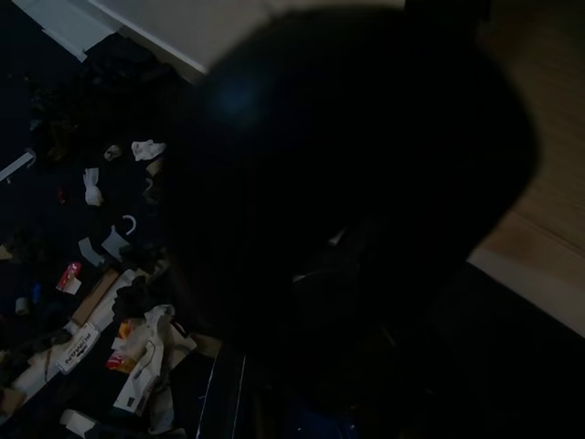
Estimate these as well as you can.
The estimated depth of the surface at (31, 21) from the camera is 114 cm.
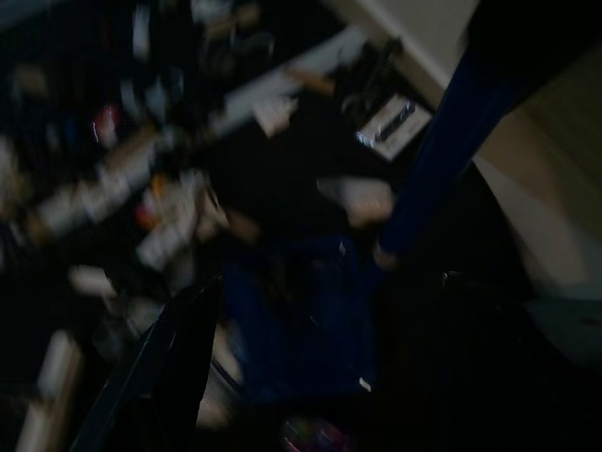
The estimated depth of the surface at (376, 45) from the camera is 68 cm.
